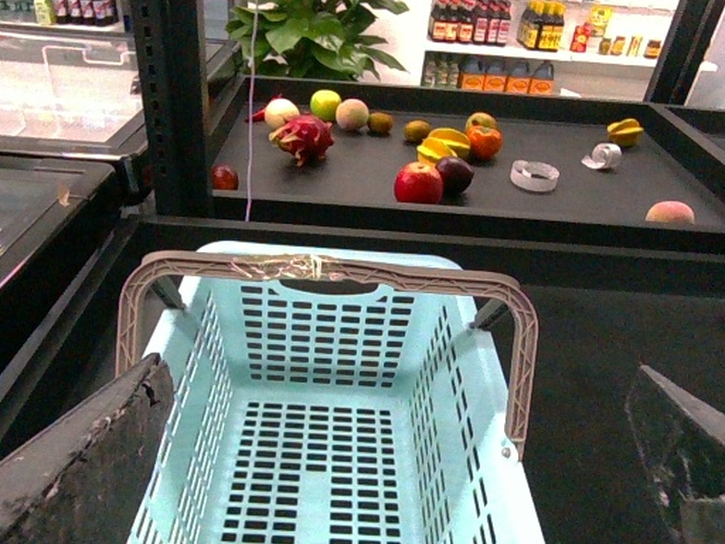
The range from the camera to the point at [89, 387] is 66.9 centimeters.
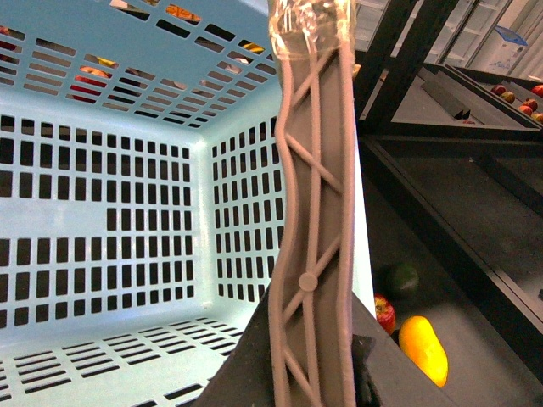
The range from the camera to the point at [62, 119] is 29.8 centimeters.
